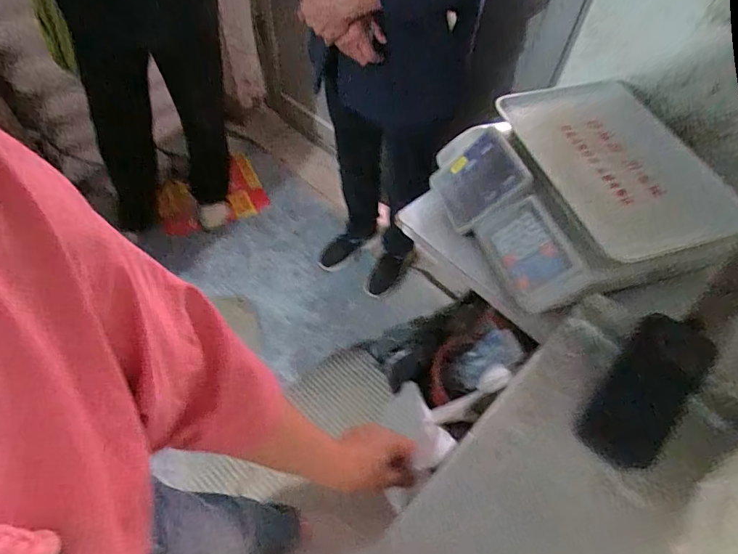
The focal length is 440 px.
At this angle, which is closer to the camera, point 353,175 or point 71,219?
point 71,219

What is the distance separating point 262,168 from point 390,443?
1591 millimetres

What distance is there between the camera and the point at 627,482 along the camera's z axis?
0.468 m

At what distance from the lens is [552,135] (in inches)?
25.37

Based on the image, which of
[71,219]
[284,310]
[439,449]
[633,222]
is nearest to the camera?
[71,219]

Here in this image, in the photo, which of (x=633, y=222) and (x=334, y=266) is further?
(x=334, y=266)

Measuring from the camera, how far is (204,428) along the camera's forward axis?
1.166 feet

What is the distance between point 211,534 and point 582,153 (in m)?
0.763

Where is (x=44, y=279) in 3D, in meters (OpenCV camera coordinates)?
(-0.132, 0.001, 0.179)

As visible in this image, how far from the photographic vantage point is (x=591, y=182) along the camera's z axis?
0.614 meters

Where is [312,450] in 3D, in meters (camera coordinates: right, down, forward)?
(-0.058, 0.177, 0.445)

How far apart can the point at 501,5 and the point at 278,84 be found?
0.858 meters

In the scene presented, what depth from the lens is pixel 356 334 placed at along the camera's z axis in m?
1.411

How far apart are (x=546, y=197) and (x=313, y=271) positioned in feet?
3.417

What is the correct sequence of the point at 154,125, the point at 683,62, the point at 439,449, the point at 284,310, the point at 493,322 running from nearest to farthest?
the point at 439,449, the point at 683,62, the point at 493,322, the point at 284,310, the point at 154,125

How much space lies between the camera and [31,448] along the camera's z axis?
174 millimetres

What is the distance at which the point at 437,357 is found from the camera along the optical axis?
1.189 metres

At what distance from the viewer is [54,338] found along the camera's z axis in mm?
185

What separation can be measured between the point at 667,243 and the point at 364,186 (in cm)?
111.4

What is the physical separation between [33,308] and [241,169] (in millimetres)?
1841

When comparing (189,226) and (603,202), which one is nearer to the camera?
(603,202)

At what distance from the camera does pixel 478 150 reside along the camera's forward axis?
682mm

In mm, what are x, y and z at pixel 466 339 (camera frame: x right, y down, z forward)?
(257, 167, 1174)
